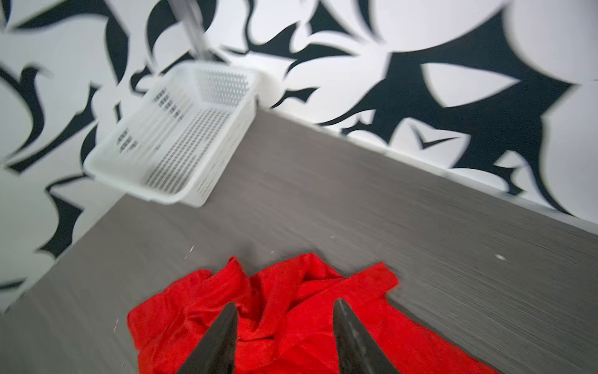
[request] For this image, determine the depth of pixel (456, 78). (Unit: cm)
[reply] 32.8cm
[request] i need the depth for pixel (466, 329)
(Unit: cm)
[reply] 29.7cm
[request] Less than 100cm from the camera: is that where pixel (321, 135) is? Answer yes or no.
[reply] yes
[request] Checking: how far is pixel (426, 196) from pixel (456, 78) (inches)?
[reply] 7.5in
